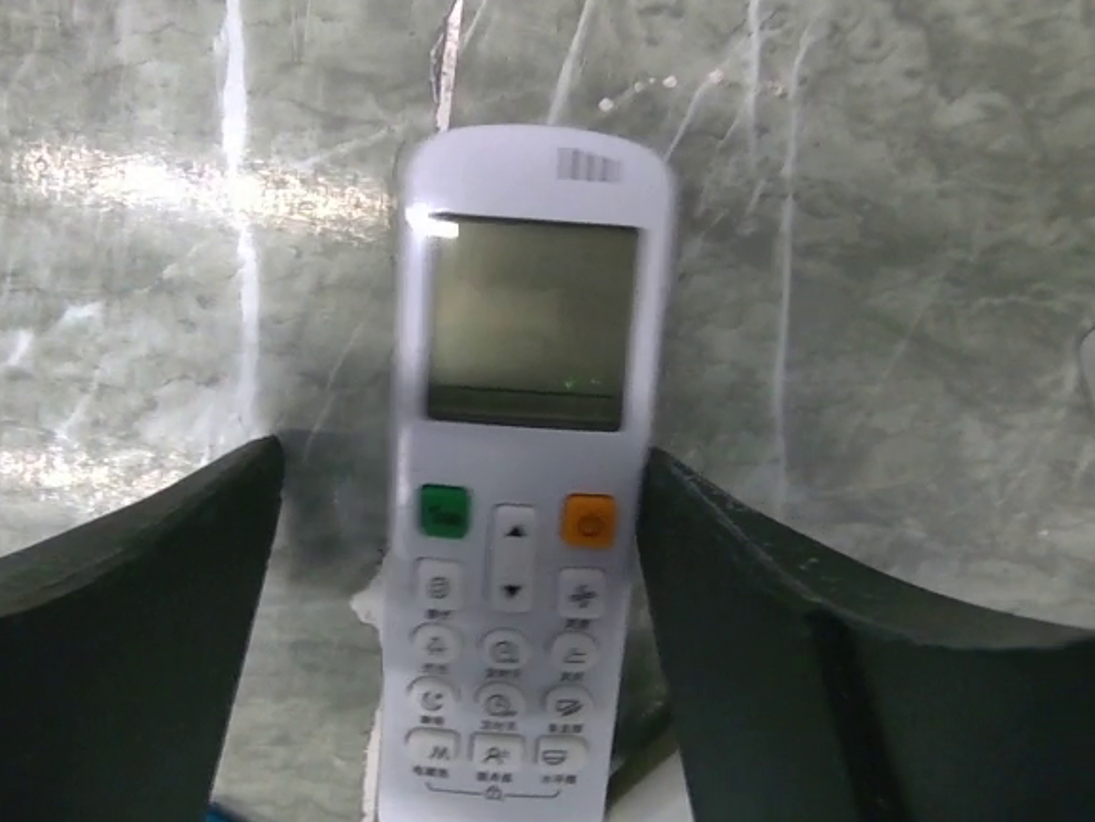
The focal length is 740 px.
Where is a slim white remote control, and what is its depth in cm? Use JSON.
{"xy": [537, 230], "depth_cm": 12.9}
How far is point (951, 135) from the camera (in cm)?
14.6
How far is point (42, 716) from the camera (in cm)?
7.0
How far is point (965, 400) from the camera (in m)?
0.16
